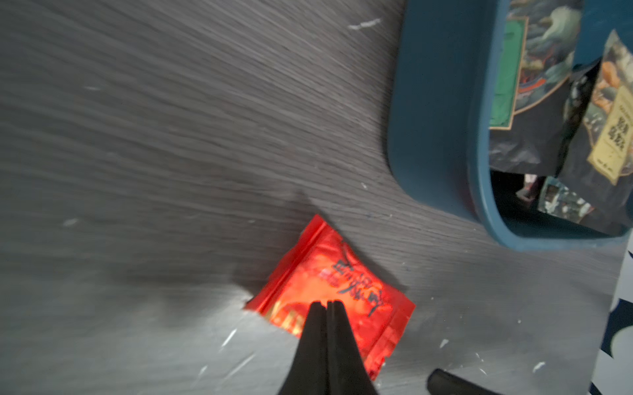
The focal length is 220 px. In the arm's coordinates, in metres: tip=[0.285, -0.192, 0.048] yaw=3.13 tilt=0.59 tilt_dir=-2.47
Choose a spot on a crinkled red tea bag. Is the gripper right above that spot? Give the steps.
Crinkled red tea bag: at (319, 272)
Where the gripper would land: (302, 293)
Offset right in the image ~ 0.010 m
Offset up in the image ~ 0.009 m
Image right, in the arm's axes = (cos(yaw), sin(yaw)) = (cos(3.13), sin(3.13)) = (-1.000, 0.012)
Image up, in the arm's axes = (-sin(yaw), cos(yaw)) = (-0.012, -1.000)
Move = offset right * image right + offset up * image up = 0.010 * (-1.000, 0.012) + 0.009 * (-0.012, -1.000) = (-0.010, -0.009) m
New position = tip + move = (0.285, -0.192) + (-0.010, -0.009) = (0.275, -0.201) m
Distance to move = sqrt((-0.010)**2 + (-0.009)**2) = 0.013 m
Lined up (within 0.02 m)? 0.013 < 0.02, so yes
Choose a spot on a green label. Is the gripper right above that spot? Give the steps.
Green label: at (502, 114)
Where the gripper would land: (302, 293)
Offset right in the image ~ 0.096 m
Offset up in the image ~ 0.084 m
Image right, in the arm's axes = (cos(yaw), sin(yaw)) = (cos(3.13), sin(3.13)) = (-1.000, 0.012)
Image up, in the arm's axes = (-sin(yaw), cos(yaw)) = (-0.012, -1.000)
Move = offset right * image right + offset up * image up = 0.096 * (-1.000, 0.012) + 0.084 * (-0.012, -1.000) = (-0.097, -0.083) m
New position = tip + move = (0.285, -0.192) + (-0.097, -0.083) = (0.188, -0.275) m
Distance to move = sqrt((-0.097)**2 + (-0.083)**2) = 0.128 m
Lined up (within 0.02 m)? 0.128 >= 0.02, so no
